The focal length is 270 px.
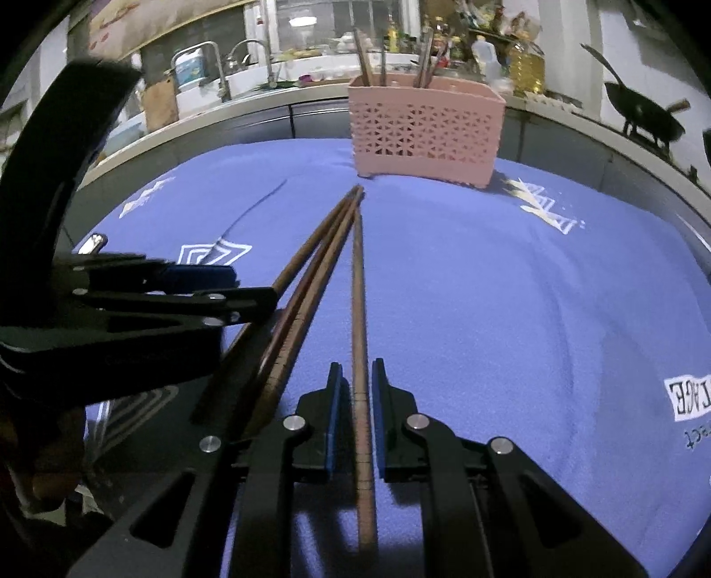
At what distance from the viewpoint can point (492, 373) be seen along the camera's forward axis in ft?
0.406

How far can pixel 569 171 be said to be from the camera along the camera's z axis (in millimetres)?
534

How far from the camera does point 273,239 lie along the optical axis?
0.210 metres

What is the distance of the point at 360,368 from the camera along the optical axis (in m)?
0.129

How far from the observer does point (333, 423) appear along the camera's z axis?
79 millimetres

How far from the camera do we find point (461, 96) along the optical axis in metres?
0.193

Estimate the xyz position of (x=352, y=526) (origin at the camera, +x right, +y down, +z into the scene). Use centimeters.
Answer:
(-0.2, 9.0, 8.4)

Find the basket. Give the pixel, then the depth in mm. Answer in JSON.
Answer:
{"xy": [427, 134], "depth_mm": 232}

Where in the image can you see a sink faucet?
[220, 69]

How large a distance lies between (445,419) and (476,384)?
2.5 cm

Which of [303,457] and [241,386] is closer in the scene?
[303,457]

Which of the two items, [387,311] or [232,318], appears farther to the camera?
[387,311]

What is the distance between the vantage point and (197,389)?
0.426 feet

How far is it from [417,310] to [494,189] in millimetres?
212

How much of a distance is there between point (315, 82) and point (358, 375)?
0.862 m

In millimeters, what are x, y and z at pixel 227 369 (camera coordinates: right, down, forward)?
(-72, 36, 136)

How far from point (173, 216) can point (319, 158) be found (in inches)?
8.24

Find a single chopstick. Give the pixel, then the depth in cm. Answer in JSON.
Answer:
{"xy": [358, 289], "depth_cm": 16.5}

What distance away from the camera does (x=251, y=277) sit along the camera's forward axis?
0.182m

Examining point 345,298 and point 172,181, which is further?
point 172,181
